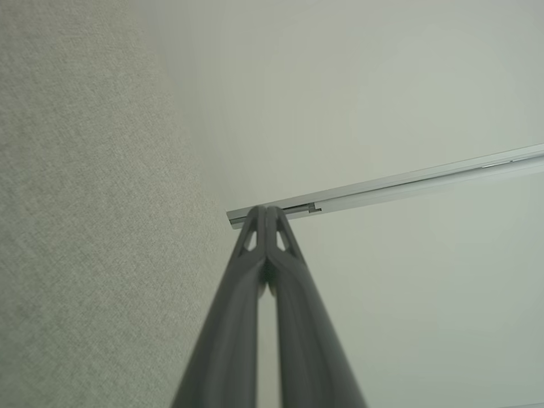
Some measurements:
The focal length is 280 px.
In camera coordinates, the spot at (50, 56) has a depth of 18.3 cm.
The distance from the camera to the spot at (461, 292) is 82.5 cm.
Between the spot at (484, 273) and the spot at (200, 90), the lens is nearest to the spot at (200, 90).
